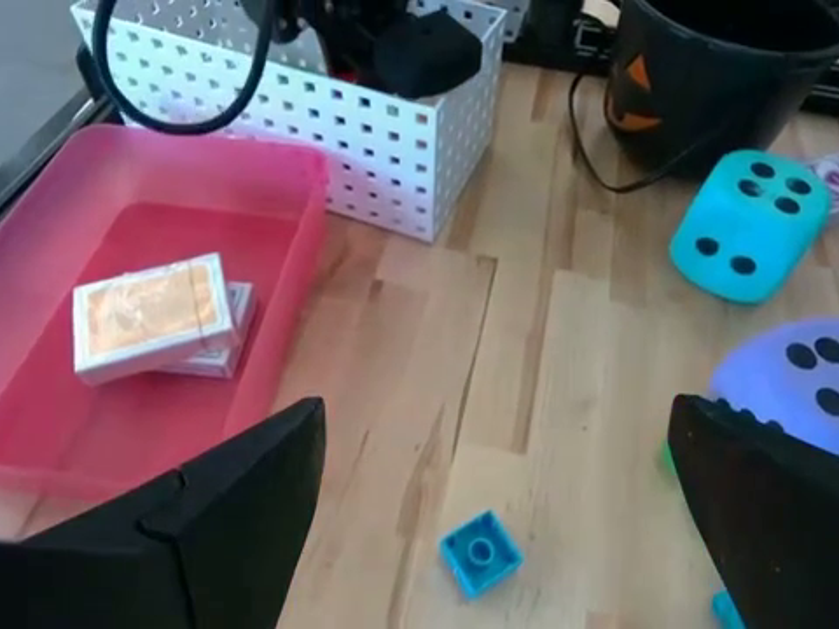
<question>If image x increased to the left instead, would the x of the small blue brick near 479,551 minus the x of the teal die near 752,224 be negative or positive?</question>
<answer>positive</answer>
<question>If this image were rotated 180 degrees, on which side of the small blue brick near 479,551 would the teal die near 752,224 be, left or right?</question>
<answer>left</answer>
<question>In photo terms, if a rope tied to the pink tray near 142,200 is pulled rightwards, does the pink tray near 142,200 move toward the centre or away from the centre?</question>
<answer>toward the centre</answer>
